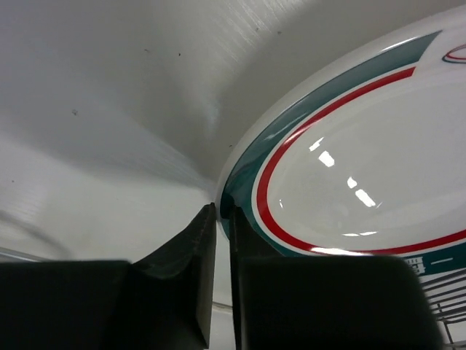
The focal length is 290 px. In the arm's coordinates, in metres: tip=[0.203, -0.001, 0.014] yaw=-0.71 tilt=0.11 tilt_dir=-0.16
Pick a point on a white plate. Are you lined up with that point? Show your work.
White plate: pixel (352, 168)
Spot straight below the gripper: (221, 196)
Offset right in the picture ≈ 0.068 m
Offset up in the picture ≈ 0.018 m
Picture right, in the arm's axes = (cos(yaw), sin(yaw)) = (cos(-0.71), sin(-0.71)) = (0.758, -0.652)
Picture up, in the arm's axes = (-sin(yaw), cos(yaw)) = (0.652, 0.758)
Move = offset right × picture right + offset up × picture up = 0.068 × (0.758, -0.652) + 0.018 × (0.652, 0.758) = (0.063, -0.031) m
Target = tip + move = (0.203, -0.001) + (0.063, -0.031) = (0.266, -0.032) m
Distance to move = √(0.063² + (-0.031)²) = 0.070 m
Lined up (within 0.02 m)? 0.070 ≥ 0.02, so no
